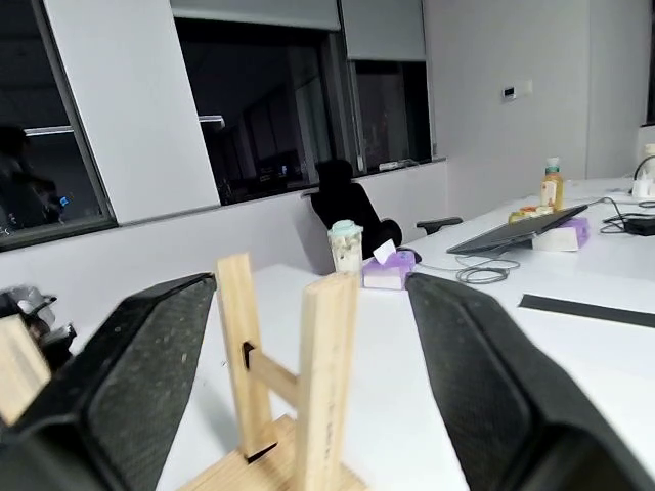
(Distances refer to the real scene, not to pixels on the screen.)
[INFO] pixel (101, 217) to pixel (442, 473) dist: 1614 mm
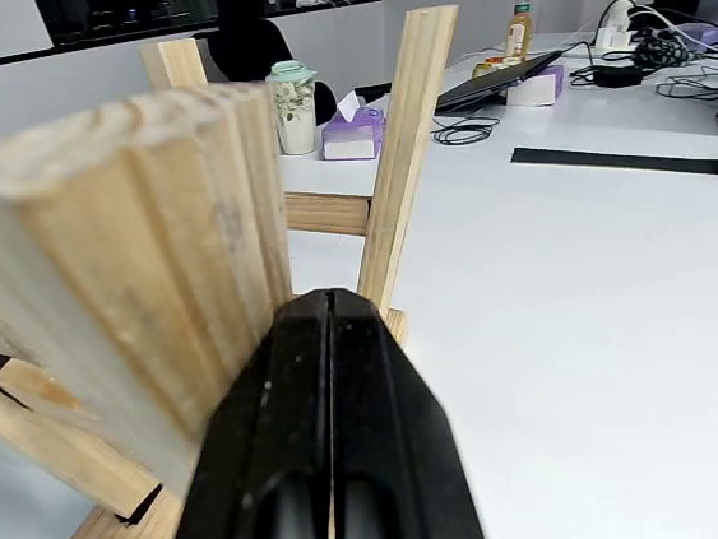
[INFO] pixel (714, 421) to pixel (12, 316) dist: 355 mm
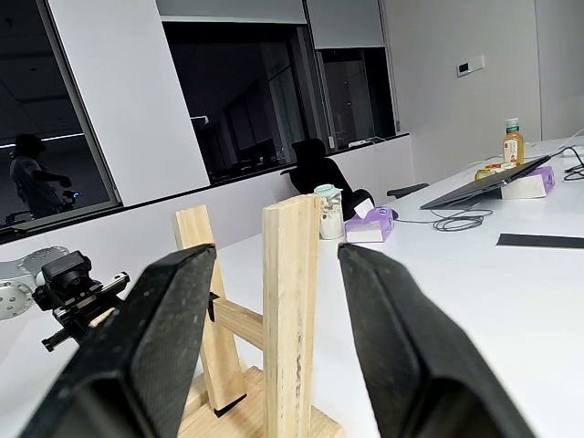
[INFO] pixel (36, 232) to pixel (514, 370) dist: 1640 mm
